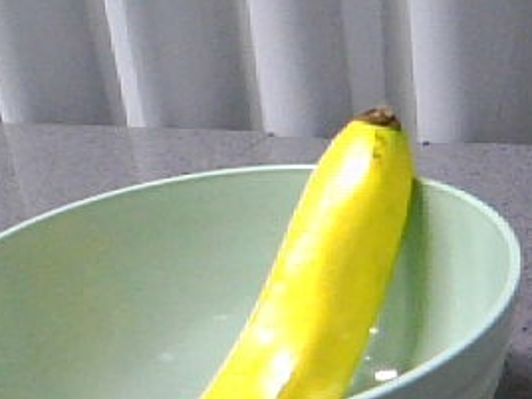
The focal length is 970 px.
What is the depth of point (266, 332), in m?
0.338
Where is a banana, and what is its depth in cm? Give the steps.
Location: (294, 354)
Endpoints: (272, 268), (371, 322)
Apparent span = √((371 − 272)² + (322 − 268)²) = 113 px
True span ≈ 4.1 cm
Depth = focal length × true span ÷ apparent span = 970 × 4.1 ÷ 113 = 35.2 cm
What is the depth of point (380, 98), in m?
0.746
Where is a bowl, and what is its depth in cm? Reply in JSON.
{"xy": [56, 348], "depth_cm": 37.2}
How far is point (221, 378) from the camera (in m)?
0.334
